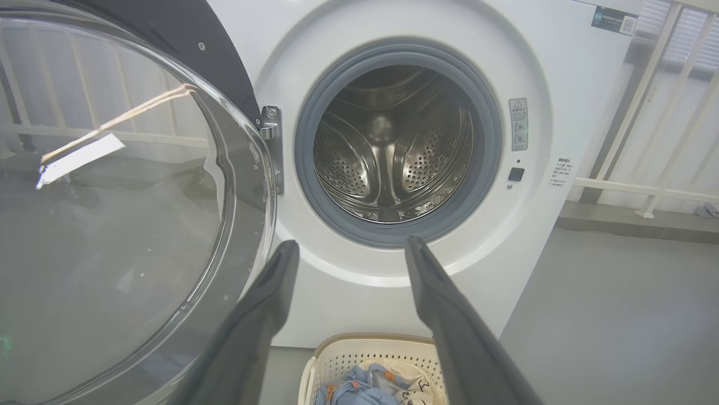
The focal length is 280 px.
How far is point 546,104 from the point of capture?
395 millimetres

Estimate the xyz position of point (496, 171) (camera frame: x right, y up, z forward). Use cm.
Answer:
(22.8, 4.0, 45.5)

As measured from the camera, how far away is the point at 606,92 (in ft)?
1.248

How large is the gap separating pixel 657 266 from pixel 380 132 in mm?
1350

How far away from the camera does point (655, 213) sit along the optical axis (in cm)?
134.3

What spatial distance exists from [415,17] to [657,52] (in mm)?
1435

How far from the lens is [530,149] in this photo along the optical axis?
434 mm

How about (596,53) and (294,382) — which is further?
(294,382)

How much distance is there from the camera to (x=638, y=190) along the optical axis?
1349 mm

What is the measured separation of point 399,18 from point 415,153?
0.198 m

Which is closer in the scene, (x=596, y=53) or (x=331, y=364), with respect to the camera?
(x=596, y=53)

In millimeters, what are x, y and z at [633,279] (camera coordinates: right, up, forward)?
(1008, -305, 972)

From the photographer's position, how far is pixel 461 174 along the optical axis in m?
0.464

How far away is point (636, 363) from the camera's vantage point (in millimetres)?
659

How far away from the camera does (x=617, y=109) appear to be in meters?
1.232

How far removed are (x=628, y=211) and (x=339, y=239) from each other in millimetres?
1696

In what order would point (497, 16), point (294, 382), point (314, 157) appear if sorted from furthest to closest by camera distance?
point (294, 382), point (314, 157), point (497, 16)
